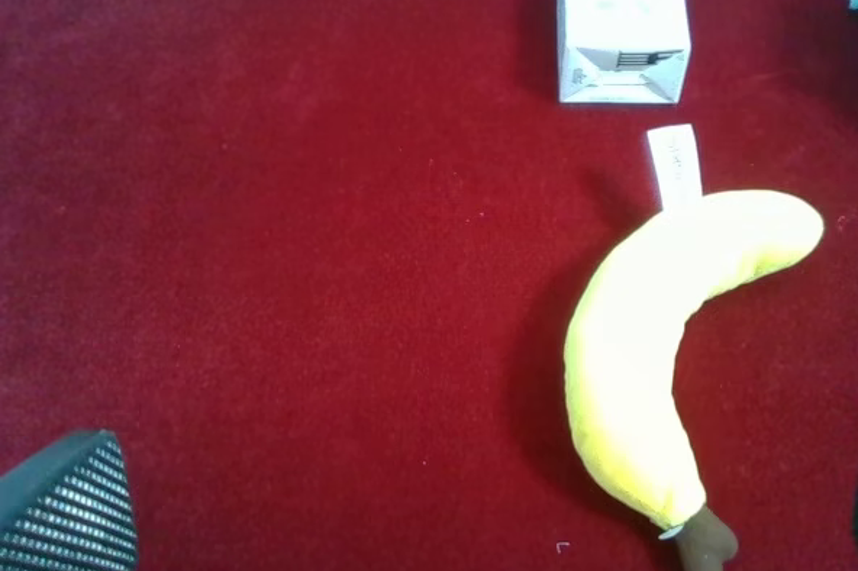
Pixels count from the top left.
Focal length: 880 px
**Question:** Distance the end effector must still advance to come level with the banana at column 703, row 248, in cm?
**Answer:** 25.6

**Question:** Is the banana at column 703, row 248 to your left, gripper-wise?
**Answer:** nope

